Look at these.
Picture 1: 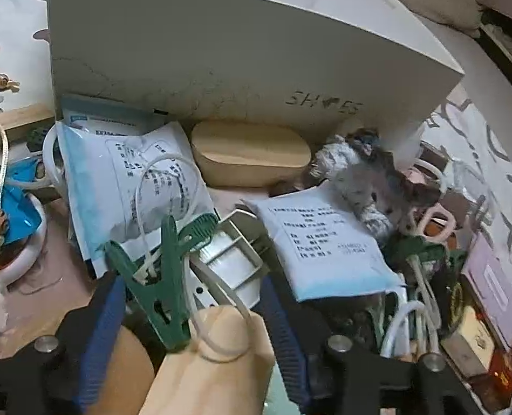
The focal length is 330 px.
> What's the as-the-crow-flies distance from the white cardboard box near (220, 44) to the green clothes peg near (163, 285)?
About 125 mm apart.
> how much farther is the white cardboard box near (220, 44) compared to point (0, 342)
It's 72 mm deeper.
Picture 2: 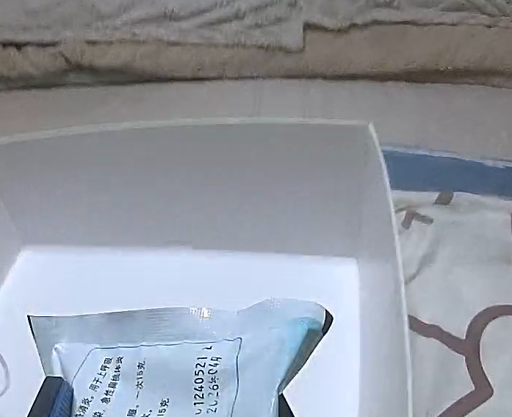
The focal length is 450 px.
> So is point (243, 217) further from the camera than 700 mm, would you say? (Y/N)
N
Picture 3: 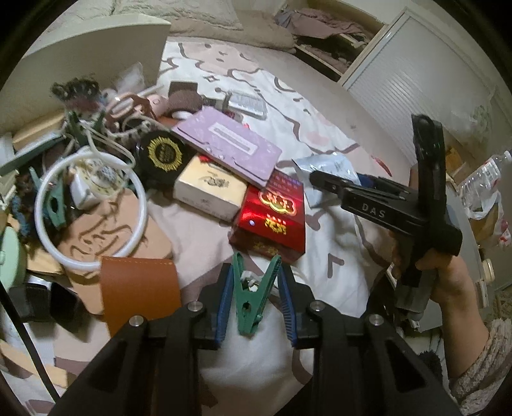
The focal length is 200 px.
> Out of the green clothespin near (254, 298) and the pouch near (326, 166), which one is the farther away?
The pouch.
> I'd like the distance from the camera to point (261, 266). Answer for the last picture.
Roughly 150 mm from the viewpoint.
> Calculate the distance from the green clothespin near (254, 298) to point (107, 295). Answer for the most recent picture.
The distance is about 84 mm.
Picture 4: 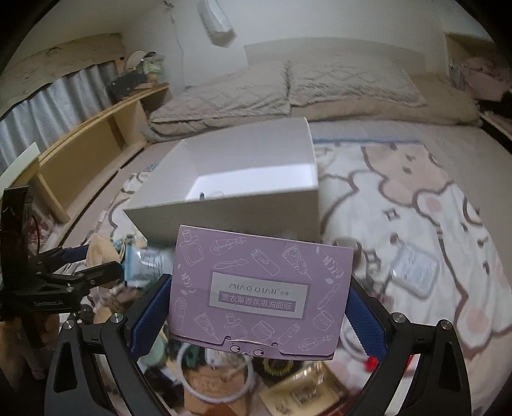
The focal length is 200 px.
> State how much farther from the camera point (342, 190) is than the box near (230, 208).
126 mm behind.
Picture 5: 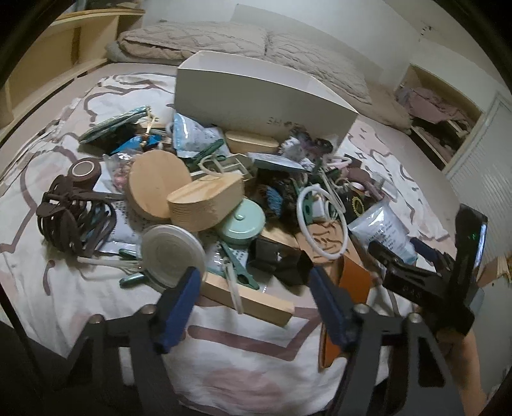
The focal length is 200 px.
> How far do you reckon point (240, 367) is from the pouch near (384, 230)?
I'd say 226 mm.
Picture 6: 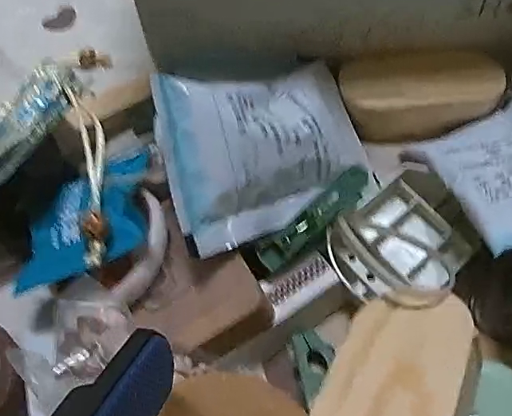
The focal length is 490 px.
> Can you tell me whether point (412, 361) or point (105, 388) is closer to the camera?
That would be point (105, 388).
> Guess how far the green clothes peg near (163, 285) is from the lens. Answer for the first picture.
Looks like 128 mm.
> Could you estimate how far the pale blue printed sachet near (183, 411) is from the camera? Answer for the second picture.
97 mm or so.
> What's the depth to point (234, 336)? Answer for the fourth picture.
Estimated at 86 mm.
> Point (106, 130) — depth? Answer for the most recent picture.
Maybe 246 mm.
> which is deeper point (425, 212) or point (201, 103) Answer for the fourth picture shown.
Point (201, 103) is the more distant one.
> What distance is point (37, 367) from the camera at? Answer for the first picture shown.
Depth: 59 mm.
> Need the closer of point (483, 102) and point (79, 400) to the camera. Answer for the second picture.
Point (79, 400) is closest.
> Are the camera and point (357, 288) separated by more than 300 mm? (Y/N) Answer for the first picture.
N
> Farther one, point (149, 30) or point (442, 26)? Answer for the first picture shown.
Point (442, 26) is farther.
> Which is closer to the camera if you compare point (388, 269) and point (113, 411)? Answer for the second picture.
Point (113, 411) is the nearer one.
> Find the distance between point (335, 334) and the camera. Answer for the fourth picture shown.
Maybe 84 mm.
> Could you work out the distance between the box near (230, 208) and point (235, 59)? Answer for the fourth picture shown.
My estimate is 1147 mm.
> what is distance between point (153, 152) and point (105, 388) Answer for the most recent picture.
Best guess: 140 mm.
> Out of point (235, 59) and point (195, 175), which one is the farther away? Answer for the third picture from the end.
Point (235, 59) lies farther out.
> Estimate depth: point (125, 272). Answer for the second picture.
About 351 mm from the camera.
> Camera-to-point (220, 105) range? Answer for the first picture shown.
That's 204 mm.
